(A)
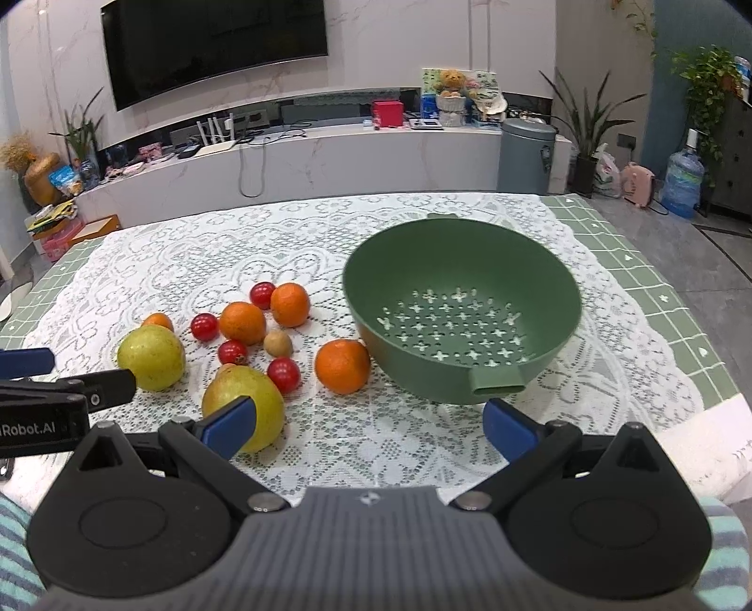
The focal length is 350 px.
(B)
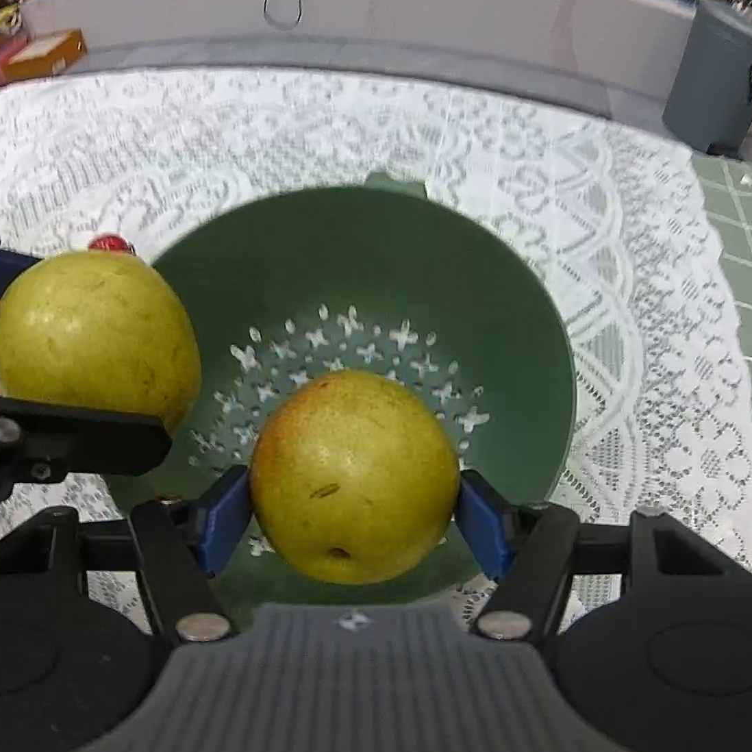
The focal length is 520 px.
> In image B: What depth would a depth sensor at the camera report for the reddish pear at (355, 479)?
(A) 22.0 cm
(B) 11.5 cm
(B) 11.5 cm
